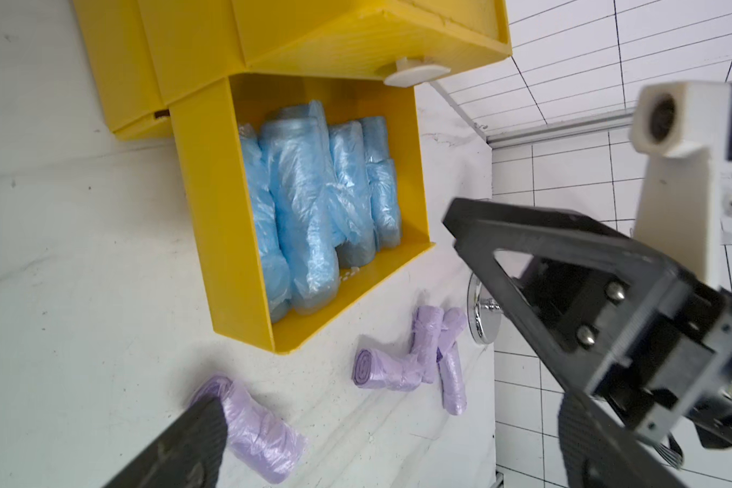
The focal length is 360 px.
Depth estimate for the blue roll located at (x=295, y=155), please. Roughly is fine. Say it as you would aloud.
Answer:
twenty-one centimetres
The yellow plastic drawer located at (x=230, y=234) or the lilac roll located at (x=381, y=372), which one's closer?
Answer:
the yellow plastic drawer
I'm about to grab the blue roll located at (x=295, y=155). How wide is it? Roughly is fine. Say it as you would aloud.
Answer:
three centimetres
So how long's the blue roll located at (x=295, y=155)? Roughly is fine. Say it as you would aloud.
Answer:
eleven centimetres
